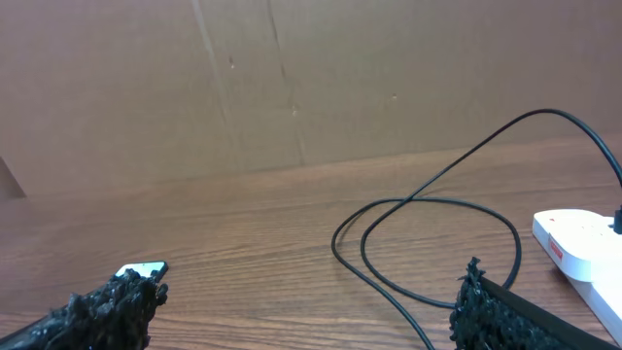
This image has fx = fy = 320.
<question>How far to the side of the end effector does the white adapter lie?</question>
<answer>22.4 cm right</answer>
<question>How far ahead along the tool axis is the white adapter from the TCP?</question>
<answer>14.2 cm</answer>
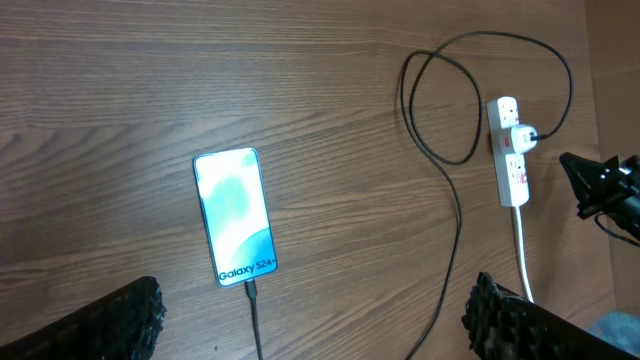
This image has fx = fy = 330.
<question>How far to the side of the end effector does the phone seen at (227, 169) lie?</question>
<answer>11.2 cm left</answer>
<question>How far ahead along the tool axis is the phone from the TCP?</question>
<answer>28.4 cm</answer>
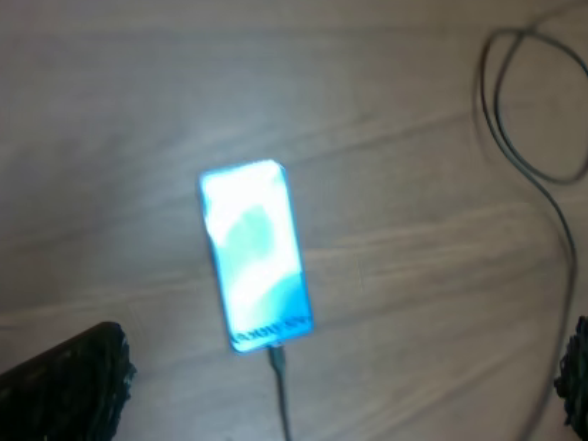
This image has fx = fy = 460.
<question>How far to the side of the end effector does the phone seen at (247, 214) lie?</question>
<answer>9.5 cm left</answer>
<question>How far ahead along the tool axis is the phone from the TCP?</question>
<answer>28.5 cm</answer>
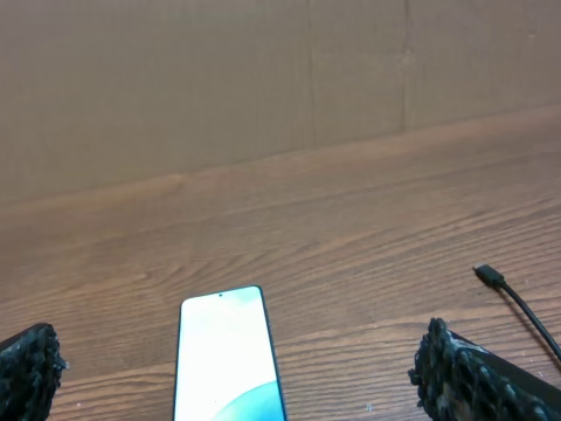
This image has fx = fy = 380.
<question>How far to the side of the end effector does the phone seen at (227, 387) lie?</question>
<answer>1.2 cm left</answer>
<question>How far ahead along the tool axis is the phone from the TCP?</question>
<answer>11.1 cm</answer>
